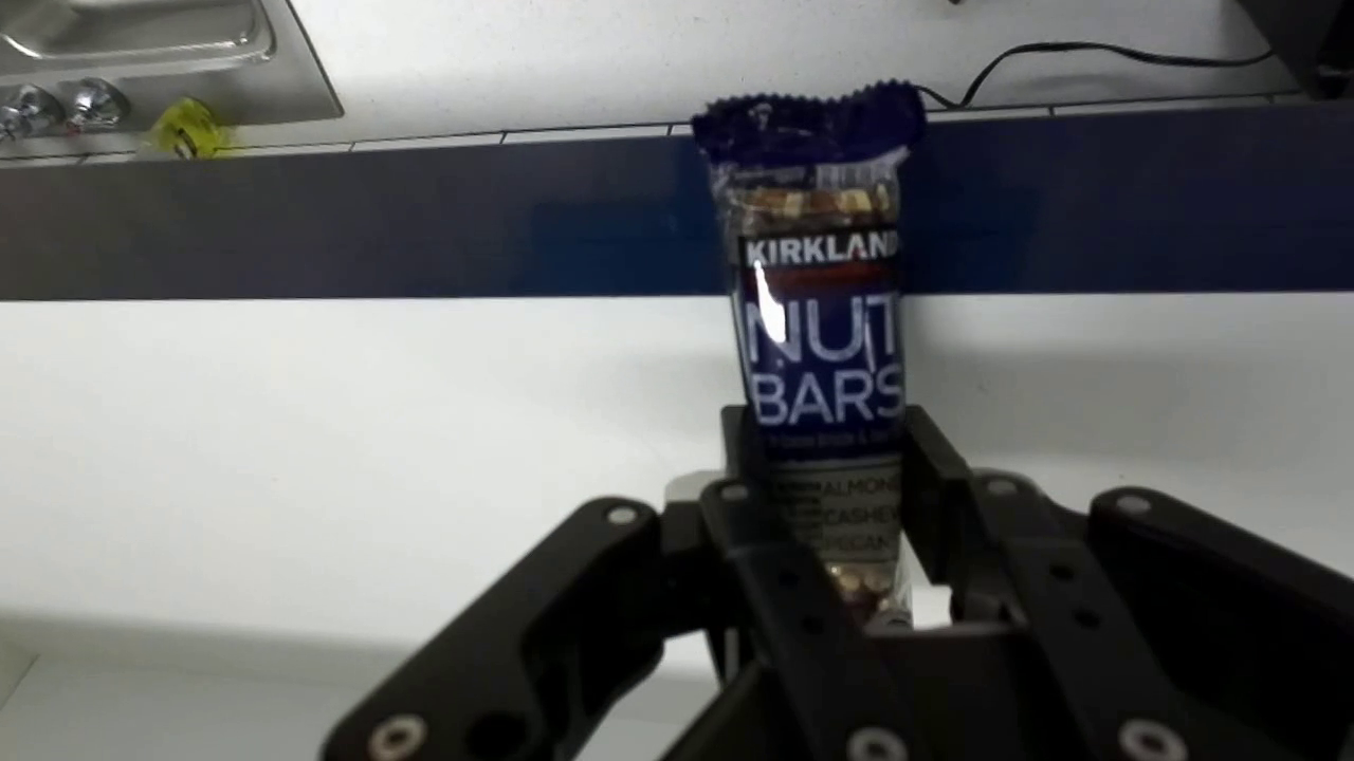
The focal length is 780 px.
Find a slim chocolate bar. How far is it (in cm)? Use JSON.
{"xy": [806, 154], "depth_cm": 13.2}
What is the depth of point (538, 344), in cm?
21.5
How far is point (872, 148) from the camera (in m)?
0.132
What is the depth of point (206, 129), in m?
1.012
